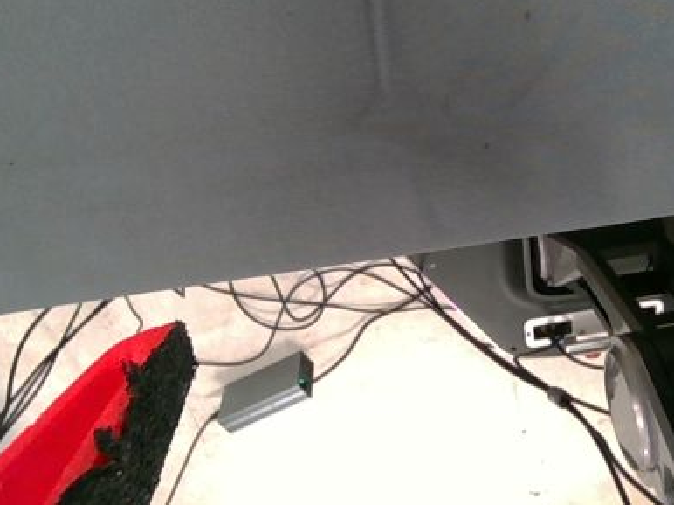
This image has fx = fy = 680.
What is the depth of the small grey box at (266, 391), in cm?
147.0
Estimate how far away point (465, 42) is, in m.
0.212
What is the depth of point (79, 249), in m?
0.239
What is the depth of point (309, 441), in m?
1.615
